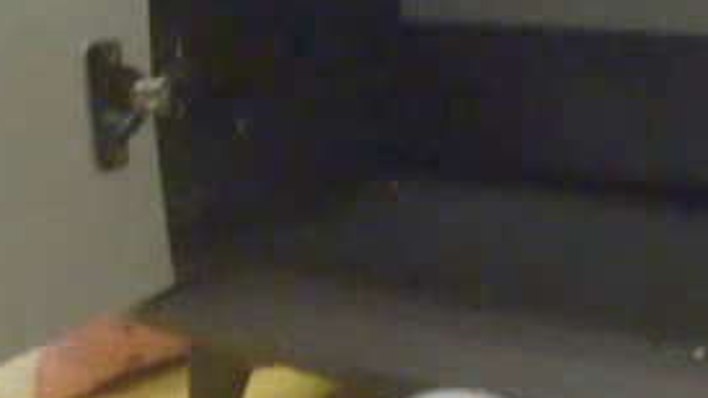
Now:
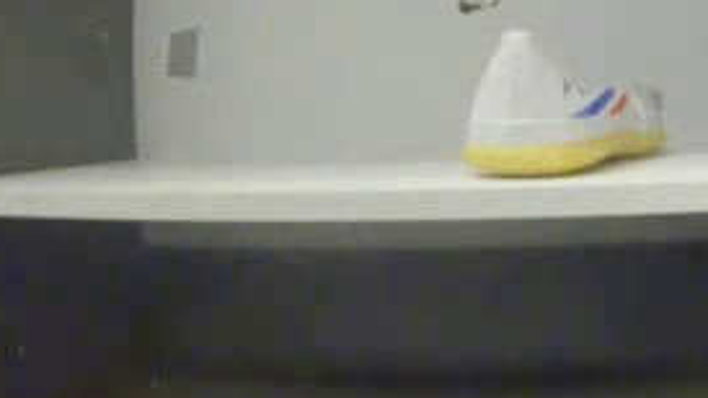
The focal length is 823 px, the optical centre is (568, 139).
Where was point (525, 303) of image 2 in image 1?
out of view
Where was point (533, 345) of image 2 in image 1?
out of view
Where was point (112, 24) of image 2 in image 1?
out of view
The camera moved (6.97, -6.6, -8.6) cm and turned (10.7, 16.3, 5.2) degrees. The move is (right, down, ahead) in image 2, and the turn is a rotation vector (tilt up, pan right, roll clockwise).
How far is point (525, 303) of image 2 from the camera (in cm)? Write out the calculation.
Match in image 1: out of view, so can't triangulate
Estimated depth: about 58.5 cm
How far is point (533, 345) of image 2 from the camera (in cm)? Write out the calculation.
Match in image 1: out of view, so can't triangulate
Estimated depth: about 58.5 cm
